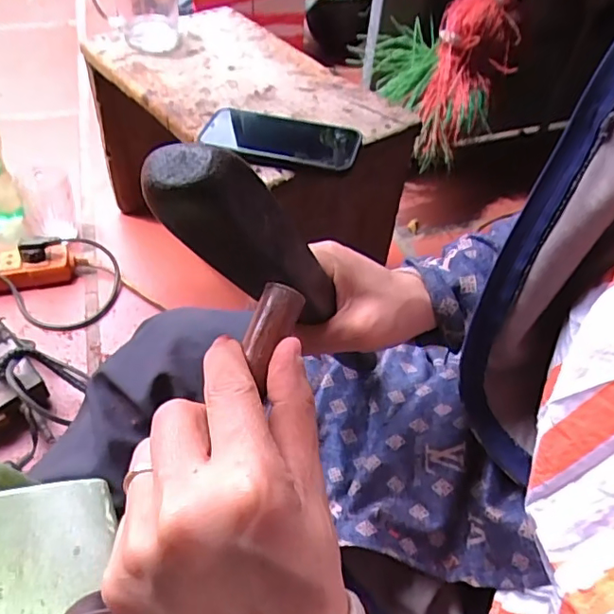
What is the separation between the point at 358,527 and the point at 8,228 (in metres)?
0.735

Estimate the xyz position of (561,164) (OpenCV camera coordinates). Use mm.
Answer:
(122, -69, 271)

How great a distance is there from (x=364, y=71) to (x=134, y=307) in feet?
1.690

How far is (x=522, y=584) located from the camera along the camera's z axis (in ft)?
1.119

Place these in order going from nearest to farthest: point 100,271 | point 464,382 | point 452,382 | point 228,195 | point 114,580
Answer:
point 114,580
point 228,195
point 464,382
point 452,382
point 100,271

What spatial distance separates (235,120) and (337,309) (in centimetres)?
33.0

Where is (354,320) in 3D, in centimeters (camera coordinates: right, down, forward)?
(2.8, 0.8, 32.6)

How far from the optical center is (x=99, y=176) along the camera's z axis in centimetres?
105.8

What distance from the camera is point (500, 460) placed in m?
0.364

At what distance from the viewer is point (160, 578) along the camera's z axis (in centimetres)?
16.7

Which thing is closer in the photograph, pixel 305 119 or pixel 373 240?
pixel 305 119

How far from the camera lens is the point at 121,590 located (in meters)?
0.170

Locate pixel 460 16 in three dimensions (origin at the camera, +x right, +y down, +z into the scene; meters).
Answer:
(0.218, -0.415, 0.804)

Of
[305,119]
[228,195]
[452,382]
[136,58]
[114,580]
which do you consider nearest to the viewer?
[114,580]

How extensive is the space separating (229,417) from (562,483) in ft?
0.593

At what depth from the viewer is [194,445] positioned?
189mm

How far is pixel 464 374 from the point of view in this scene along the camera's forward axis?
35.0cm

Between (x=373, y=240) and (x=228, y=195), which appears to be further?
(x=373, y=240)

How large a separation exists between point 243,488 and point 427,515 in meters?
0.261

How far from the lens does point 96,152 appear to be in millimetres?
1042

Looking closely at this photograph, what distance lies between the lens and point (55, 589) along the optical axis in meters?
0.309

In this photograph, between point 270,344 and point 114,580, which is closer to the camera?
point 114,580

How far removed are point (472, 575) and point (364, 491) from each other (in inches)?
3.53
